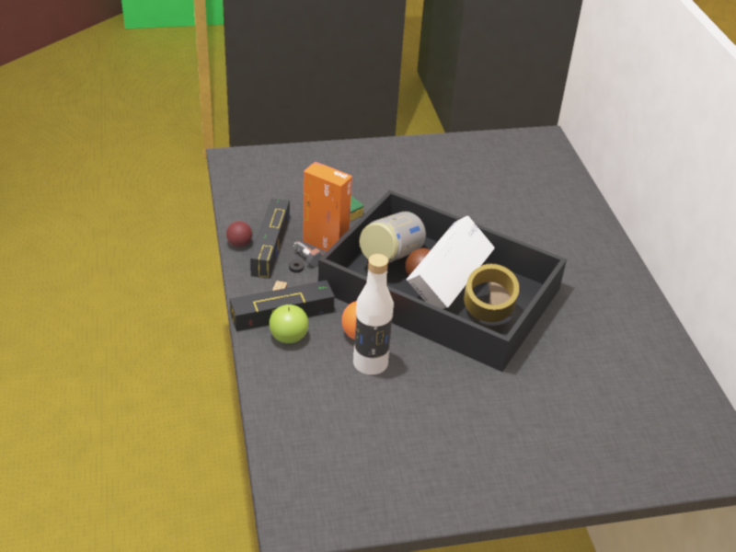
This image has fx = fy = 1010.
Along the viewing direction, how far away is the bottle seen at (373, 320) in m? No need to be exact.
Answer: The bottle seen at (373, 320) sits about 1.6 m away.
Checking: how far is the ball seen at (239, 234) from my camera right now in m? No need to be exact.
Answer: Its depth is about 1.9 m.
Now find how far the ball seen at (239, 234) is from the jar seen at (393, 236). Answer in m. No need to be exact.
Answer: About 0.3 m apart.
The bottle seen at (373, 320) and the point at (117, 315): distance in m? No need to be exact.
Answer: I'd say 1.5 m.
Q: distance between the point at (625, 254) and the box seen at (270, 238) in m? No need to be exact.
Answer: Roughly 0.7 m.
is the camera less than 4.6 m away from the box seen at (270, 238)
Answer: Yes.
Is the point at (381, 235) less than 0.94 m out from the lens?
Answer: No.
